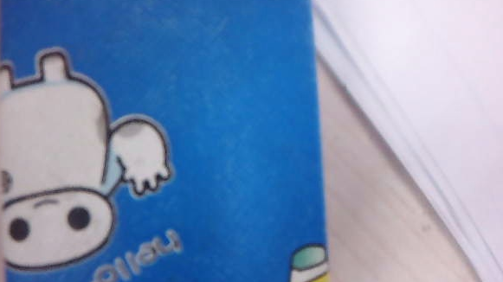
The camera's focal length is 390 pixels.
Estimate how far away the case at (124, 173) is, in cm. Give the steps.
Actual size ≈ 6.1 cm
Edge pixels: (0, 175), (322, 172)
Size in pixels = √((322 - 0)² + (175 - 172)²) = 322 px
Distance = focal length · actual size / size in pixels = 390 · 6.1 / 322 = 7.4 cm
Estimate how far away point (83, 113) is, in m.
0.075
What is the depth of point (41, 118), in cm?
7.3
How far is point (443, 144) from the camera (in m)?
0.120
